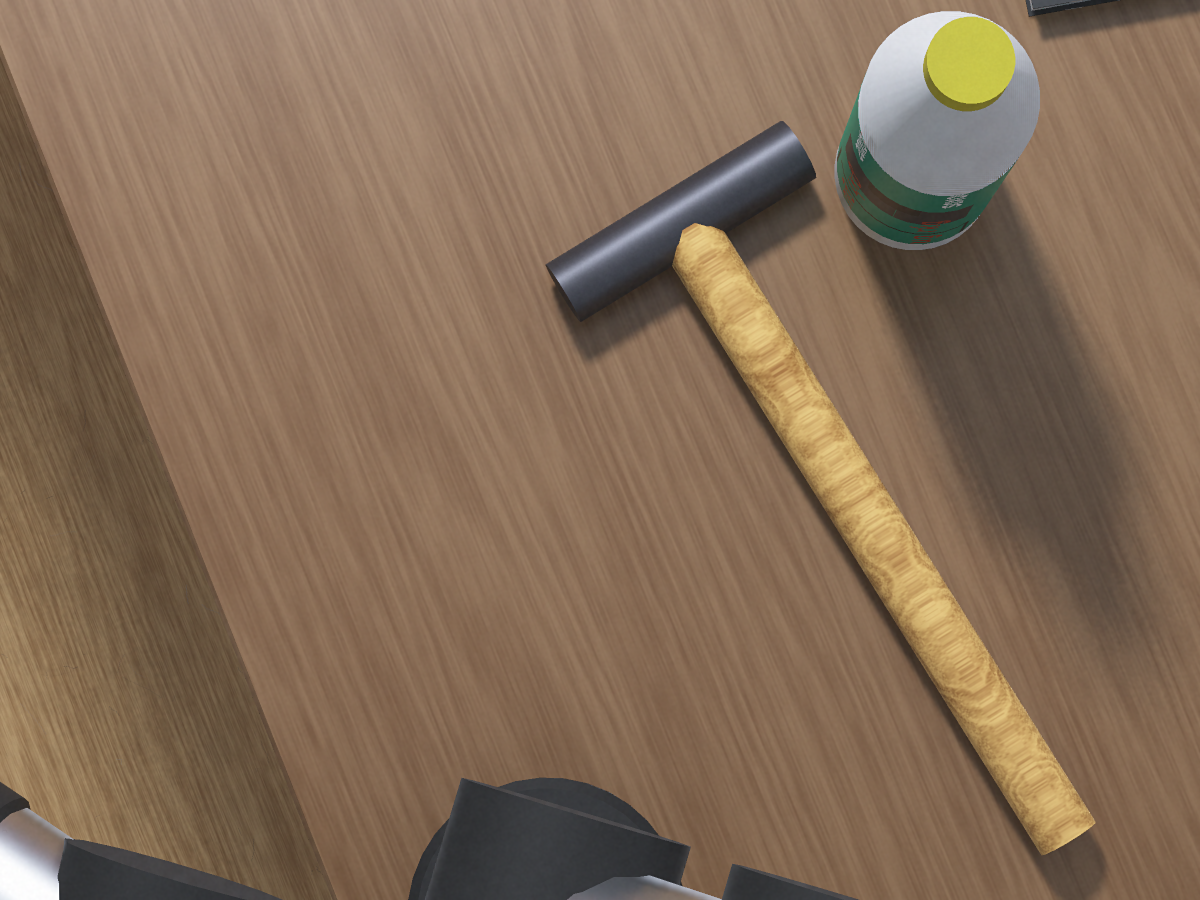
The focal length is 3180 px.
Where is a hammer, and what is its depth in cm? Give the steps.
Position in the image: (823, 448)
Opposite edges: (664, 192), (1063, 844)
Apparent span = √((1063 - 664)² + (844 - 192)²) = 764 px
Physical span ≈ 29.8 cm
Depth = focal length × physical span / apparent span = 3180 × 29.8 / 764 = 124.0 cm
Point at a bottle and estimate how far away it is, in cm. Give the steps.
Position in the image: (935, 129)
Opposite edges: (861, 87), (1007, 174)
Apparent span = √((1007 - 861)² + (174 - 87)²) = 170 px
Physical span ≈ 6.1 cm
Depth = focal length × physical span / apparent span = 3180 × 6.1 / 170 = 114.1 cm
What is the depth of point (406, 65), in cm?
128.3
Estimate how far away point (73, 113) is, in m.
1.281
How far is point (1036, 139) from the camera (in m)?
1.279
